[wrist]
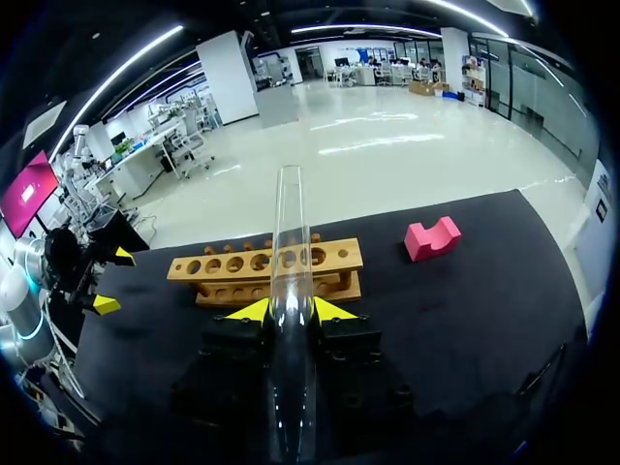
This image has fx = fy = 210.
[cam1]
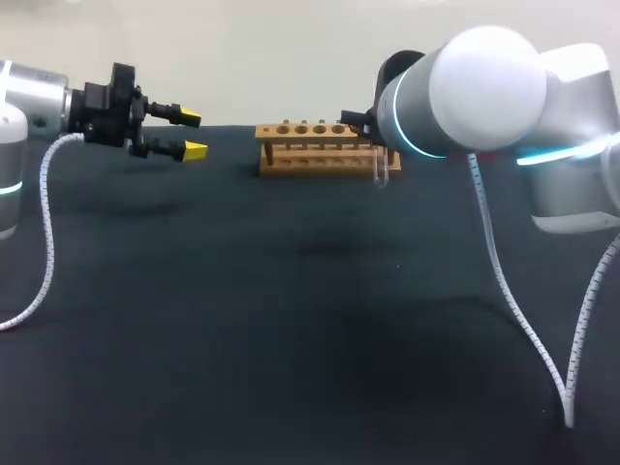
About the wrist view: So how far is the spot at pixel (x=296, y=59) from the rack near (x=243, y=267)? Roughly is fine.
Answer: about 22 ft
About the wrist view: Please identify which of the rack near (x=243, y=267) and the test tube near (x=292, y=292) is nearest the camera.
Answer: the test tube
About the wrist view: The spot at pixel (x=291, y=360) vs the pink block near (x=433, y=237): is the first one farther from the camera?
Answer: no
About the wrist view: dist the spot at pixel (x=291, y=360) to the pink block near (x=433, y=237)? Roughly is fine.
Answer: about 1 ft
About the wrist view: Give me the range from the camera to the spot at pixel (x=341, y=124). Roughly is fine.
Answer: about 10 ft
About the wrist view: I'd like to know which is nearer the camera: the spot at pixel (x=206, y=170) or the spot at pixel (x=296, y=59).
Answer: the spot at pixel (x=206, y=170)
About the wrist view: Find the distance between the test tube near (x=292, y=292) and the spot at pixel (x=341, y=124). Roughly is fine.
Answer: about 11 ft
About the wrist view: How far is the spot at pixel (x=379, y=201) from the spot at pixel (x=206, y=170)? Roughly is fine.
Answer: about 8 ft
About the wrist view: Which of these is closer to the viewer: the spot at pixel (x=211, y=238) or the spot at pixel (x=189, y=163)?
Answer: the spot at pixel (x=211, y=238)
